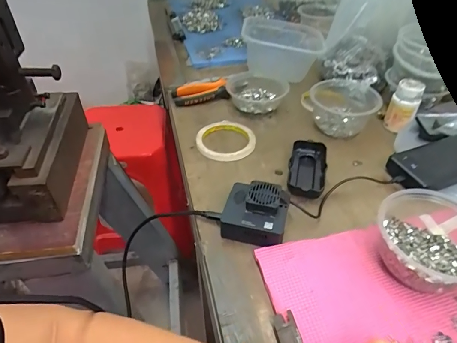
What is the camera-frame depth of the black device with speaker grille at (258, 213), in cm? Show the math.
Opposite edges: (220, 214), (286, 214)
Physical size parallel to the image plane ≈ 8.3 cm
Size in pixels = 286 − 220 = 66 px
Focal length ≈ 340 px
Distance from the camera = focal length × physical size ÷ size in pixels = 340 × 8.3 ÷ 66 = 42.8 cm
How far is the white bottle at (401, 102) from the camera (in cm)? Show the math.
Opposite edges: (415, 80), (391, 132)
Physical size parallel to the image plane ≈ 9.8 cm
Size in pixels = √((415 − 391)² + (132 − 80)²) = 57 px
Distance from the camera = focal length × physical size ÷ size in pixels = 340 × 9.8 ÷ 57 = 58.5 cm
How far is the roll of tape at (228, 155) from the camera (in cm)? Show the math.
Opposite edges: (195, 141), (256, 141)
Physical size parallel to the image plane ≈ 10.2 cm
Size in pixels = 256 − 195 = 61 px
Distance from the camera = focal length × physical size ÷ size in pixels = 340 × 10.2 ÷ 61 = 56.9 cm
